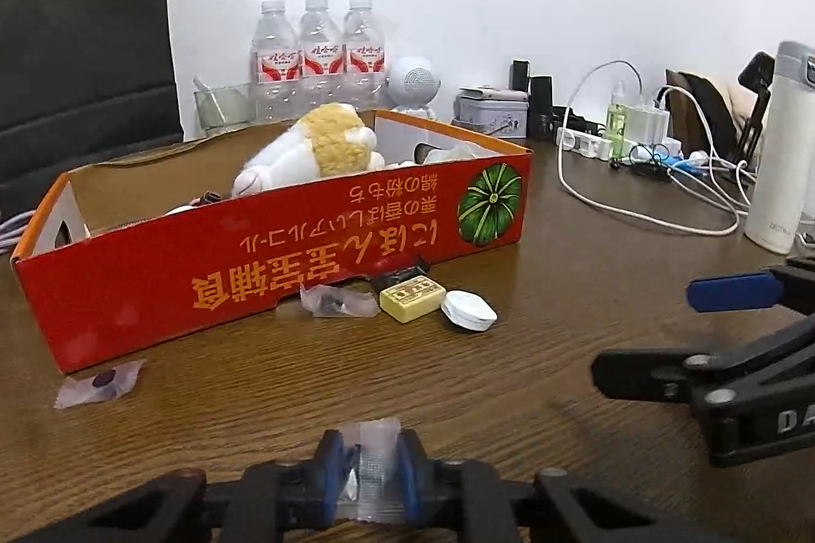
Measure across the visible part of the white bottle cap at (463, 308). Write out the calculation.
Actual size ≈ 2.8 cm
Edge pixels: (444, 299), (493, 322)
Size in pixels = √((493 - 444)² + (322 - 299)²) = 54 px
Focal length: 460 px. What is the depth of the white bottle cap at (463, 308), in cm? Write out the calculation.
Depth = focal length · actual size / size in pixels = 460 · 2.8 / 54 = 23.9 cm
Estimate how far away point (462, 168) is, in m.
0.27
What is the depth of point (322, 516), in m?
0.09
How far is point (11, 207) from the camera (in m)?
0.42
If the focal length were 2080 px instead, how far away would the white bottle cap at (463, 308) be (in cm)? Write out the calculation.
Depth = focal length · actual size / size in pixels = 2080 · 2.8 / 54 = 107.9 cm
